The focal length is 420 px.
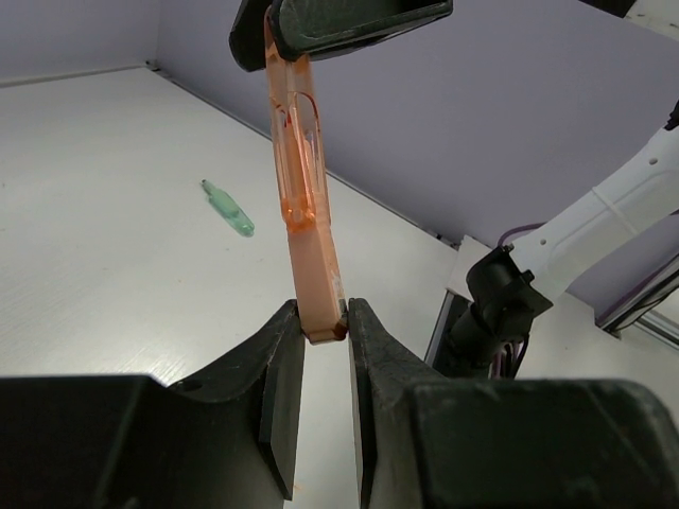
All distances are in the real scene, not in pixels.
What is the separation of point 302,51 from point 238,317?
354mm

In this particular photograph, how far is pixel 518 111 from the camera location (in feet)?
2.147

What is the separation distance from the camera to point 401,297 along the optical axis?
0.587 metres

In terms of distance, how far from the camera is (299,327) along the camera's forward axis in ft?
0.367

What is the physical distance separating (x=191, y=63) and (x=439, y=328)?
0.712 metres

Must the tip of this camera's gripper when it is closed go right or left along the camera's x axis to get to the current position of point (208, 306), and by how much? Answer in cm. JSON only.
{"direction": "left", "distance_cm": 13.9}

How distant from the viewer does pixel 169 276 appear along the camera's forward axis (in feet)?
1.499

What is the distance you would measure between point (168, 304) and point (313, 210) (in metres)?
0.345

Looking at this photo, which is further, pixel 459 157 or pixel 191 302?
pixel 459 157

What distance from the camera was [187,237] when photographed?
511 mm

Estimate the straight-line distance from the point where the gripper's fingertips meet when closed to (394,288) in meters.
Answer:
0.451

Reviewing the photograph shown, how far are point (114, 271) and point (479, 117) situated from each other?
582 millimetres

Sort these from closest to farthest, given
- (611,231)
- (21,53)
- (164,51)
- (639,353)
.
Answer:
(611,231) → (21,53) → (639,353) → (164,51)

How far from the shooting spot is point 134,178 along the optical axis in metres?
0.551

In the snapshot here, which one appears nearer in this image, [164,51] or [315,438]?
[315,438]

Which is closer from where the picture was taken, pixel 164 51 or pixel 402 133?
pixel 402 133

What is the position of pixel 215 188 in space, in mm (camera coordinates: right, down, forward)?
(-180, -103, 590)

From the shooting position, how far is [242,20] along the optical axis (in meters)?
0.143

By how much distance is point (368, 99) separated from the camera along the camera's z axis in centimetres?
73.6

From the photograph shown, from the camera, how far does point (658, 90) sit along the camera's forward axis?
0.575m

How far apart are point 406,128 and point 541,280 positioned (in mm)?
407

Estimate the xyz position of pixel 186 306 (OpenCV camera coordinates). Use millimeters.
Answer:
(-165, 49, 436)

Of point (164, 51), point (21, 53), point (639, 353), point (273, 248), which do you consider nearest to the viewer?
point (273, 248)

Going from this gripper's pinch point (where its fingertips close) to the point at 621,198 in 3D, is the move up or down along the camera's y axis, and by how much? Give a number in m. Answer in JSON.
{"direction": "up", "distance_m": 0.075}

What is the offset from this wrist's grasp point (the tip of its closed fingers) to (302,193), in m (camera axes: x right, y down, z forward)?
(-0.007, -0.038, -0.012)

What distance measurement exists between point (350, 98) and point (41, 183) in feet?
1.629

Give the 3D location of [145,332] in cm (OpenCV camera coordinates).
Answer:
(-18.9, 6.9, 39.7)
